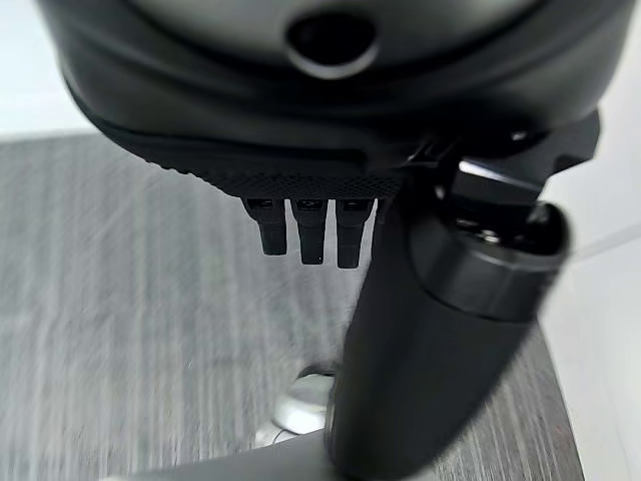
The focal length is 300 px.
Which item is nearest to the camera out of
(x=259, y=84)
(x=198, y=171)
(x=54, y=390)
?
(x=259, y=84)

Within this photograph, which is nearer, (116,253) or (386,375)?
(386,375)

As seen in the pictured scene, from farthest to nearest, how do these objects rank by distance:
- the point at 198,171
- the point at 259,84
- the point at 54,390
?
1. the point at 54,390
2. the point at 198,171
3. the point at 259,84

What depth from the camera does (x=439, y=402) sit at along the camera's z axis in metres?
0.07

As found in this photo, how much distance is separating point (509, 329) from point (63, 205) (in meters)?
0.71

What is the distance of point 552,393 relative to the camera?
53.4 cm

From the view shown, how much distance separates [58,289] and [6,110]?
0.36 metres

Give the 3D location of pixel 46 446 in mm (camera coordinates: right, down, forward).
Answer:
(-440, 294, 452)

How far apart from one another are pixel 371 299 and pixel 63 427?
632 millimetres

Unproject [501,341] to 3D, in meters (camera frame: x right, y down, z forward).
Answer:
(0.034, 0.018, 0.062)

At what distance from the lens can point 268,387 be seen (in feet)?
1.65

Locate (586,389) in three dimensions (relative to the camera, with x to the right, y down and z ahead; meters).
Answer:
(0.393, 0.214, 0.476)

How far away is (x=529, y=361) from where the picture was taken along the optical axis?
0.55 meters

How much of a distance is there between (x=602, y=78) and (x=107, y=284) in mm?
638

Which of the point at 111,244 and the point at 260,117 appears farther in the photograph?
the point at 111,244

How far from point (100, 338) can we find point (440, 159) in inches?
24.09

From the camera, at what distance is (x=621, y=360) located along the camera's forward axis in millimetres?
420

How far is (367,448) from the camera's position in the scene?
8.6 centimetres

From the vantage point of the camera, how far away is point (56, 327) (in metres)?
0.49

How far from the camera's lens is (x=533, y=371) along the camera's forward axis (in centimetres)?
54.2

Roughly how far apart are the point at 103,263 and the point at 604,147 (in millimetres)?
795

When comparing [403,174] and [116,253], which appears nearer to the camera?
[403,174]

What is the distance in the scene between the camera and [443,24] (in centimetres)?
4.5
